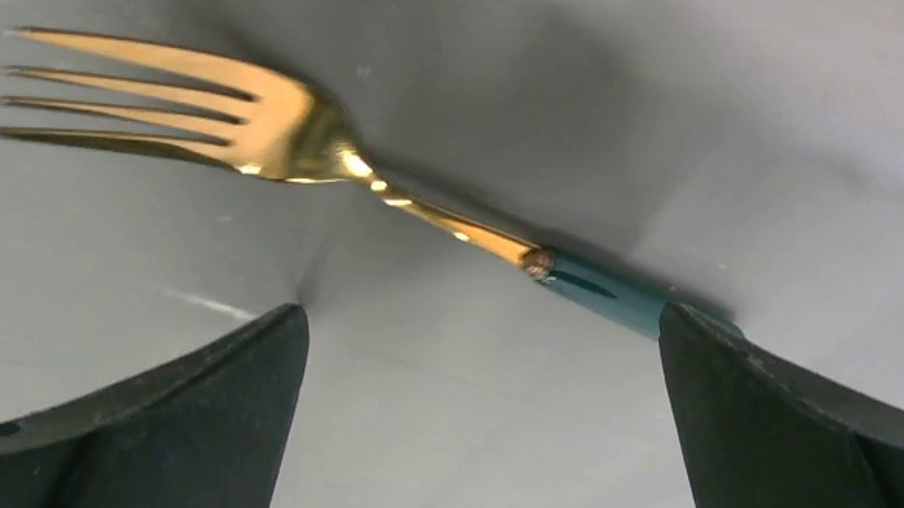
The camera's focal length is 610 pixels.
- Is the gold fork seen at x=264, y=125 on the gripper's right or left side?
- My answer: left.
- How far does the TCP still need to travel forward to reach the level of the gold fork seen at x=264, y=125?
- Still 1.2 cm.
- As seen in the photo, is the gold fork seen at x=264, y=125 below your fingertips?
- No.
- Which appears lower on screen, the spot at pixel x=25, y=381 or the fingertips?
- In the 2D image, the spot at pixel x=25, y=381 appears lower than the fingertips.
